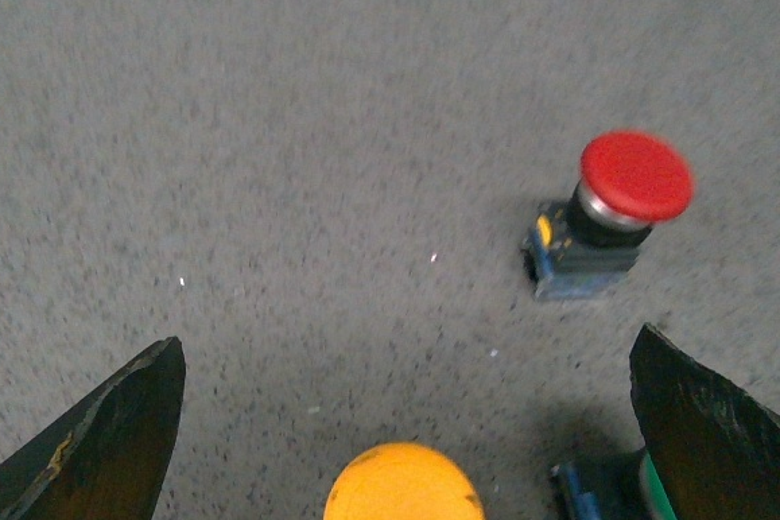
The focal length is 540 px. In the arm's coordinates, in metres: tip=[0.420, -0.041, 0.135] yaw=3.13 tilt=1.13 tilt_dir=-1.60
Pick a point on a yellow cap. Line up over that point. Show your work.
Yellow cap: pixel (400, 499)
Going straight down, the gripper lands at: (356, 475)
Error right in the image ≈ 0.005 m
Error up in the image ≈ -0.019 m
Image right, in the arm's axes = (cos(yaw), sin(yaw)) = (cos(3.13), sin(3.13)) = (-1.000, 0.012)
Image up, in the arm's axes = (-sin(yaw), cos(yaw)) = (-0.012, -1.000)
Move = error right × image right + error up × image up = 0.005 × (-1.000, 0.012) + (-0.019) × (-0.012, -1.000) = (-0.005, 0.019) m
New position = tip + move = (0.420, -0.041) + (-0.005, 0.019) = (0.415, -0.022) m
Distance to move = √((-0.005)² + 0.019²) = 0.01965 m
Already lined up (within 0.02 m)? 0.01965 < 0.02, so yes
